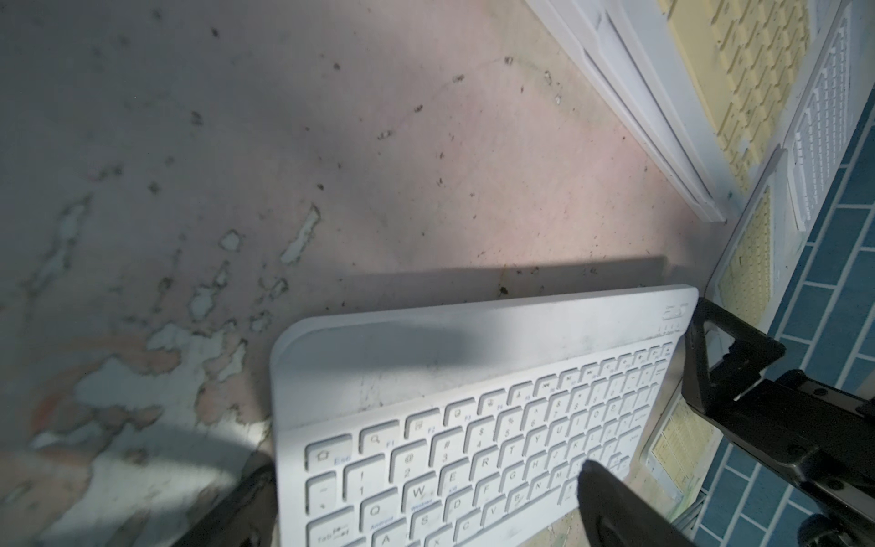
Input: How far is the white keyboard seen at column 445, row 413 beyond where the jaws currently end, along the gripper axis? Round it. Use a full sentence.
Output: For the fingertips to be even with the white keyboard, the arm must advance 1 in.
